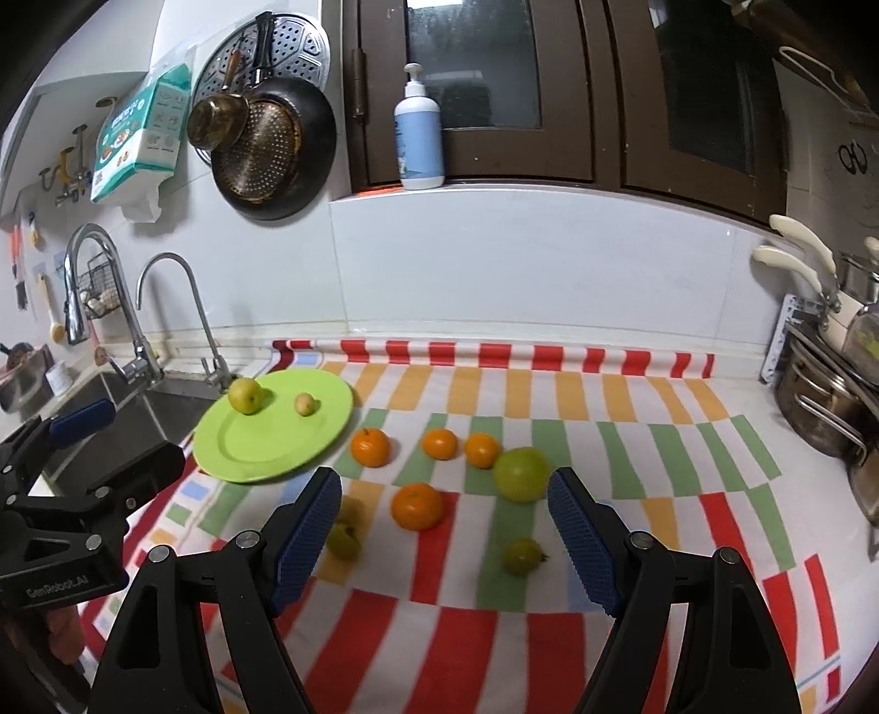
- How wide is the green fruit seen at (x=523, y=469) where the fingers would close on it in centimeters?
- roughly 4.9 centimeters
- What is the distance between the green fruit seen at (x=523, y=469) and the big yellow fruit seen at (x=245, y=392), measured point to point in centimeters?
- roughly 34.8 centimeters
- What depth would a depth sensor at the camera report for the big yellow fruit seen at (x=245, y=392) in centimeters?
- roughly 38.5 centimeters
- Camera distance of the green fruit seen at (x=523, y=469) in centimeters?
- roughly 26.4 centimeters
